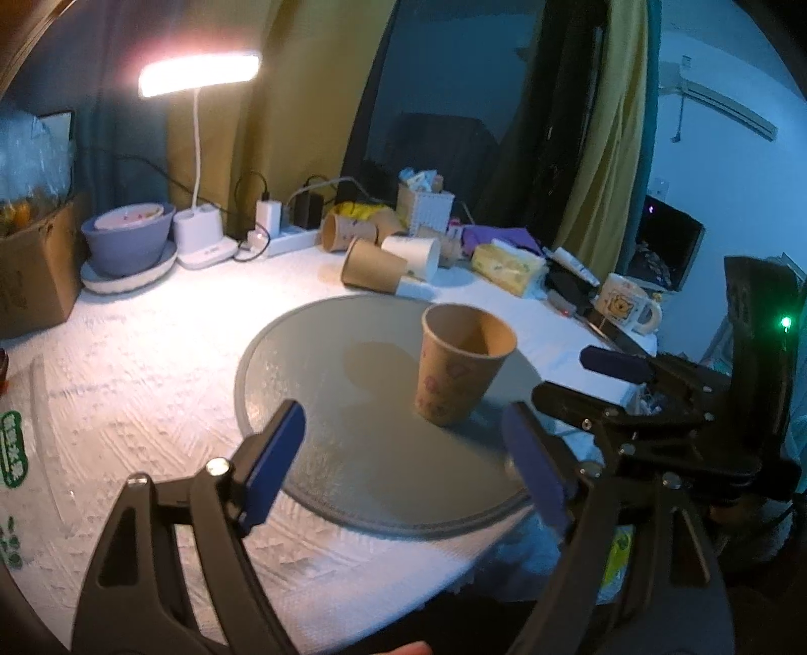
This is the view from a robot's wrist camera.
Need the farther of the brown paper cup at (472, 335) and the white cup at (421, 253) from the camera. white cup
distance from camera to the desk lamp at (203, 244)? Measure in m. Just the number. 0.415
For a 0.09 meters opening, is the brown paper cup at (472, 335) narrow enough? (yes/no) yes
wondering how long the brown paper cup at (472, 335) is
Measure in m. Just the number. 0.093
